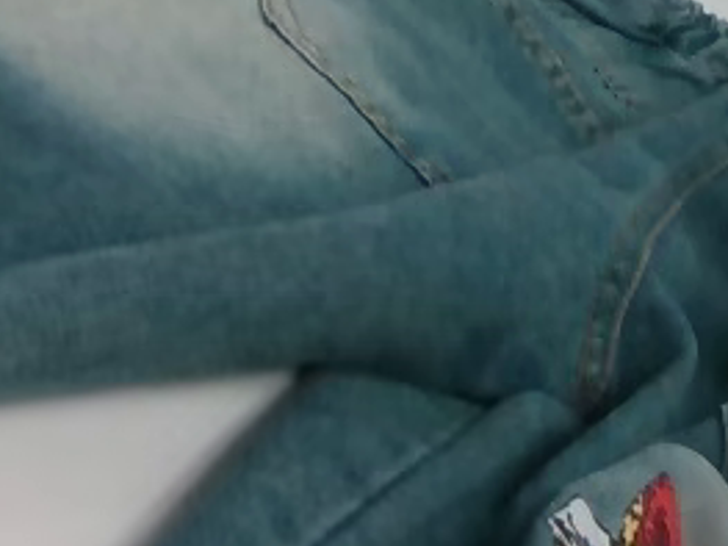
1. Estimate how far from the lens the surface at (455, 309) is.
Roughly 13.0in.
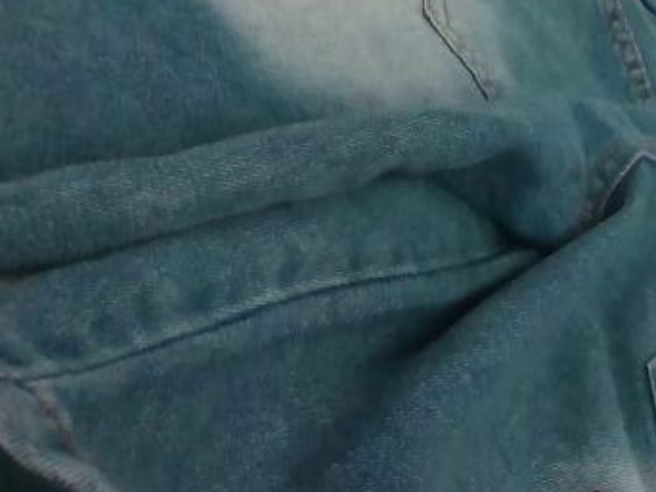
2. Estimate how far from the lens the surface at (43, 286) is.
Roughly 9.2in.
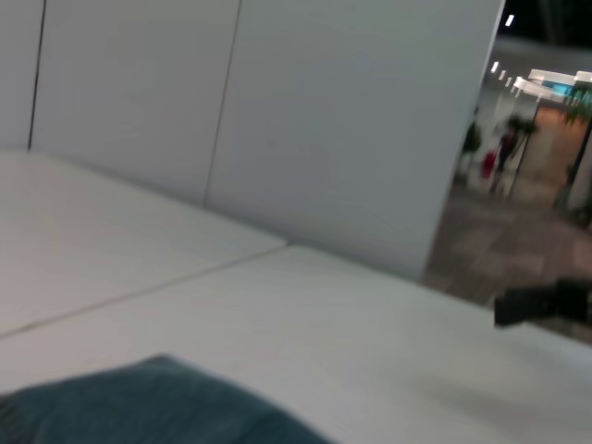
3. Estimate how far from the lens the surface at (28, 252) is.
Roughly 25.0in.
